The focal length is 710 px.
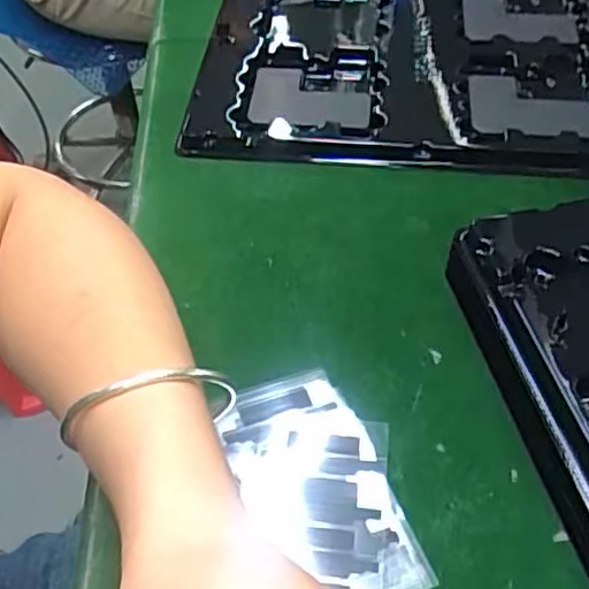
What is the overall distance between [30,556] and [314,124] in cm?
37.1

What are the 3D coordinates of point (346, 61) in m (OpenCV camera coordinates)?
(0.036, -0.159, 0.489)

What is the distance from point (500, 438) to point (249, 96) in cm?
27.6

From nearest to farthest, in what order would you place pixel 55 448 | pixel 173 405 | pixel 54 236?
pixel 173 405
pixel 54 236
pixel 55 448

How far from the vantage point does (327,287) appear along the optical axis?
1.203 ft

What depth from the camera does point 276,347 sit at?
13.49 inches

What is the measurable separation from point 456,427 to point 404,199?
149 mm

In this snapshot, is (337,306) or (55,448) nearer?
(337,306)

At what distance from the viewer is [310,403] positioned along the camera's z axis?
1.047 feet

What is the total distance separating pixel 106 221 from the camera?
0.320m

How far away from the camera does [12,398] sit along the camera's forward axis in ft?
3.711

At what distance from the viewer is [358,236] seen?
15.36 inches

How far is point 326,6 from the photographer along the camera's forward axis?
1.900ft

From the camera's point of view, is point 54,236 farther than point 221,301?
No

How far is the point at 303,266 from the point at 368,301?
4.2 centimetres

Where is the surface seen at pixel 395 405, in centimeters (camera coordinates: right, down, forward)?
(4.5, 5.0, 31.9)

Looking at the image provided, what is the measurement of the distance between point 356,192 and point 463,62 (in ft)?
0.472

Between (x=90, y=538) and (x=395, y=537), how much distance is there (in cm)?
12.2

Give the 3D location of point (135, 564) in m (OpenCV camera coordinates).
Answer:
(-0.042, 0.071, 0.185)

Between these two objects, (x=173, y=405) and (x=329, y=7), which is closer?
(x=173, y=405)

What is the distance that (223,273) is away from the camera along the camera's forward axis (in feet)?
1.244

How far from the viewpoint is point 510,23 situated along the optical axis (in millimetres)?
517

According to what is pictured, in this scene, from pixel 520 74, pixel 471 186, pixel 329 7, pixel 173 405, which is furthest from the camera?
pixel 329 7
